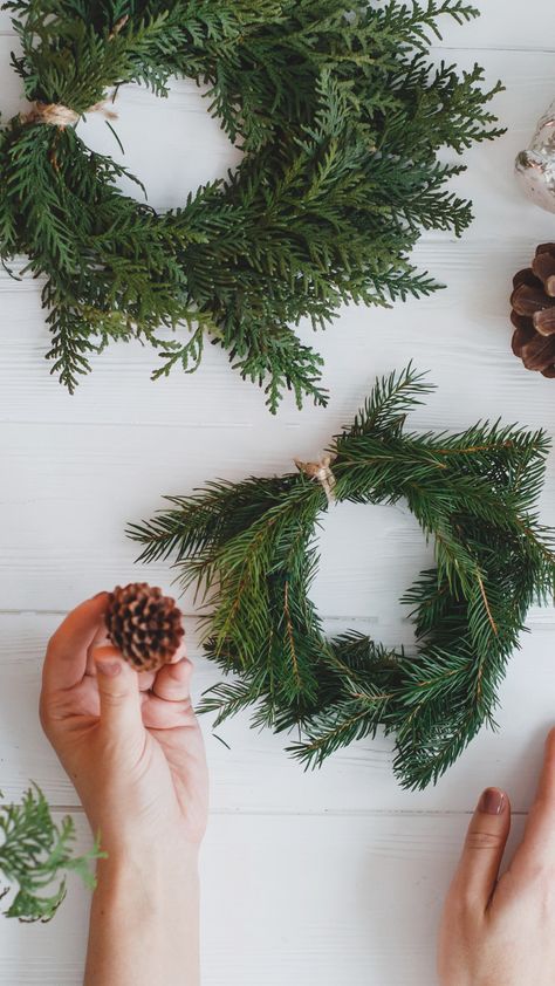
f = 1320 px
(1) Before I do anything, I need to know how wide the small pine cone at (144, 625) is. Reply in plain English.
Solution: I'd estimate 43 mm.
